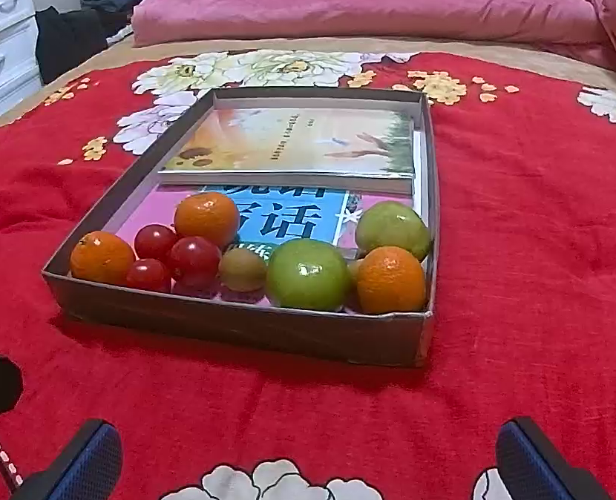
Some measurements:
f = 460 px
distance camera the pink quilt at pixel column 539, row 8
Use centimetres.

64.1cm.

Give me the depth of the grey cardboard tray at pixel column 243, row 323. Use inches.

8.6in.

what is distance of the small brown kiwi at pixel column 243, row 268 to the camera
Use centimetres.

25.0cm.

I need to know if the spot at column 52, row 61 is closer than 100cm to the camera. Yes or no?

No.

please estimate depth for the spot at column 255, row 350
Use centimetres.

23.0cm.

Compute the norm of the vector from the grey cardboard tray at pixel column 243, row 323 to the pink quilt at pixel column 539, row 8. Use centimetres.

76.4cm.

